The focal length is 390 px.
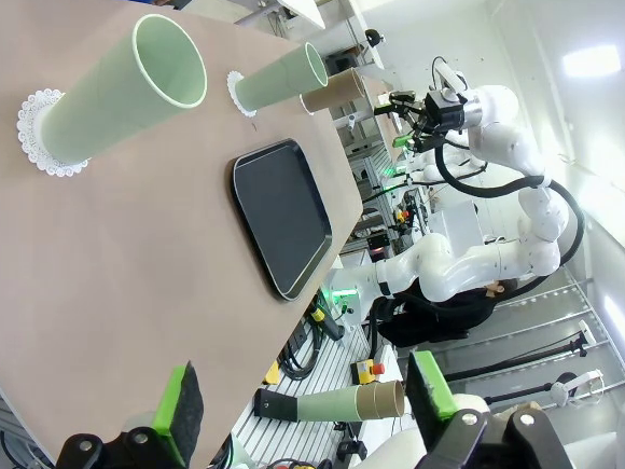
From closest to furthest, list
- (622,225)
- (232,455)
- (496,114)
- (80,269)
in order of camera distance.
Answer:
(80,269) < (232,455) < (496,114) < (622,225)

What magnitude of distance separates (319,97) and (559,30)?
11.575ft

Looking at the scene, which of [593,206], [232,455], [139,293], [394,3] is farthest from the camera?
[394,3]

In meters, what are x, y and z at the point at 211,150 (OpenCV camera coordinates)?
(-0.156, -0.131, 0.586)

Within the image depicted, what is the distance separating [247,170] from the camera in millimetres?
666

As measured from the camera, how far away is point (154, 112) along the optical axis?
0.27 metres

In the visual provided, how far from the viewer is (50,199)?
299 millimetres

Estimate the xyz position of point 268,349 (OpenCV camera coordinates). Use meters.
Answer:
(-0.067, 0.179, 0.589)

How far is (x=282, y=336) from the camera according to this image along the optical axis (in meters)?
0.64

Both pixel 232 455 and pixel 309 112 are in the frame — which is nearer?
pixel 232 455

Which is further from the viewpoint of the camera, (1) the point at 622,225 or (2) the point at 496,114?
(1) the point at 622,225

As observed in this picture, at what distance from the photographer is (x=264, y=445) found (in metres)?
0.73

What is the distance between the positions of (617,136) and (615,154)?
0.19 meters

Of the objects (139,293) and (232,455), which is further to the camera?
(232,455)

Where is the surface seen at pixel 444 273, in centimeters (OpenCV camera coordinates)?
(38.1, 11.1, 108.3)

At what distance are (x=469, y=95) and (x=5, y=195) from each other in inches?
31.10

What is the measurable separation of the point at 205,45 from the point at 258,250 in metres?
0.39

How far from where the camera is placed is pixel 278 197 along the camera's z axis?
77.1 cm

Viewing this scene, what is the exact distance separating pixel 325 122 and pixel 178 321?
3.339 feet

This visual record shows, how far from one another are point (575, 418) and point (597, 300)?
1728 millimetres

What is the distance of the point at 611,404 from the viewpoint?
2428 mm

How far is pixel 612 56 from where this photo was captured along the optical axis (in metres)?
2.30

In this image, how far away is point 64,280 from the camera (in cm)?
29.6
